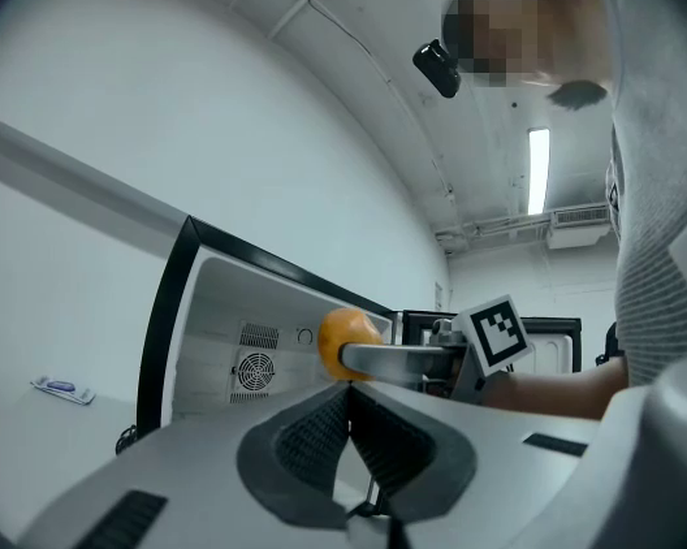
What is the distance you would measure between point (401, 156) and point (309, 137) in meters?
1.282

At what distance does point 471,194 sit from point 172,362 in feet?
10.641

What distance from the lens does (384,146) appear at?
1.956 m

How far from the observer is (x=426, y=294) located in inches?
92.45

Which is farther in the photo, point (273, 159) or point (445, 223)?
point (445, 223)

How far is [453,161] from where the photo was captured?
2066mm

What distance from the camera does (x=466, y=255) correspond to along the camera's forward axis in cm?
334.7

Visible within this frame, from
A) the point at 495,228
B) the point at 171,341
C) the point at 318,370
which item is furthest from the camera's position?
the point at 495,228

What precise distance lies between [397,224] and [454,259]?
7.092 feet

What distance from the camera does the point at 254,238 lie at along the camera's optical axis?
2.898 ft

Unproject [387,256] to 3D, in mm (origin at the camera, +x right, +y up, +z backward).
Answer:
(390, 159, -1732)

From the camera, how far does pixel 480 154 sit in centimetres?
186.6

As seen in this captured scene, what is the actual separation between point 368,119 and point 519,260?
3.207 m

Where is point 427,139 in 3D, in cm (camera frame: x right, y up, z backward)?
(90.1, 146.7, -180.5)

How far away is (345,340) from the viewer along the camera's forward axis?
0.191 meters

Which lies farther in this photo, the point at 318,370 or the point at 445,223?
the point at 445,223

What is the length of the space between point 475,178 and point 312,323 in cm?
284.6

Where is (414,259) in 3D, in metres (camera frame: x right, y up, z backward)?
(0.825, 0.178, -2.209)

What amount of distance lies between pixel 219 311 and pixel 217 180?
740 mm

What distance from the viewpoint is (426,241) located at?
2657mm

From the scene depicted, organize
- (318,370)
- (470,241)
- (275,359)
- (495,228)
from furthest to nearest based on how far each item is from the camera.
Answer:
1. (470,241)
2. (495,228)
3. (318,370)
4. (275,359)

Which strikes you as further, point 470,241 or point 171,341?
point 470,241

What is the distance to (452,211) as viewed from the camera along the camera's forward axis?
249.9cm
